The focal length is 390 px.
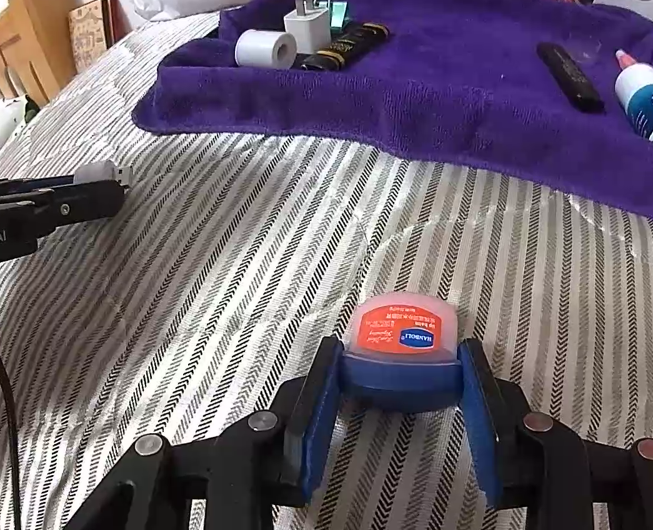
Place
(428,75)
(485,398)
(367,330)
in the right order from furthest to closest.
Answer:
1. (428,75)
2. (367,330)
3. (485,398)

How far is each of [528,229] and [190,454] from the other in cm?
14.7

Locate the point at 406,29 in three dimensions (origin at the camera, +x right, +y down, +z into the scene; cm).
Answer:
(5.4, -18.3, 25.3)

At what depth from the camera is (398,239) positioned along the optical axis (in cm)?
15.2

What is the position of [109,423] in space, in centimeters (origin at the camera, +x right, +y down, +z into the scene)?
(-8.8, 6.1, 12.4)

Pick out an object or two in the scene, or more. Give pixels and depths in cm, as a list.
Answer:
- small lip balm pot (402, 333): 11.0 cm

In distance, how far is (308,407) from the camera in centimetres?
8.5

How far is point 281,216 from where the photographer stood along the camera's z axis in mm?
168

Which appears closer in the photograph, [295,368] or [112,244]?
[295,368]

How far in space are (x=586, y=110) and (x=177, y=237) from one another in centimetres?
23.6

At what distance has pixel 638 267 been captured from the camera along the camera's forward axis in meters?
0.125

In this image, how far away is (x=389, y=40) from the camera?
24.2 cm

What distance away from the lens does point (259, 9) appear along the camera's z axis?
24.8cm

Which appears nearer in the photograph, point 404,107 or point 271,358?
point 271,358

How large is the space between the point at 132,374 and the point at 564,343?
0.164 m

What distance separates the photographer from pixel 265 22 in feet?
0.835

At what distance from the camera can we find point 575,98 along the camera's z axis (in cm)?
17.6

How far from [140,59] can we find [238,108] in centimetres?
21.7
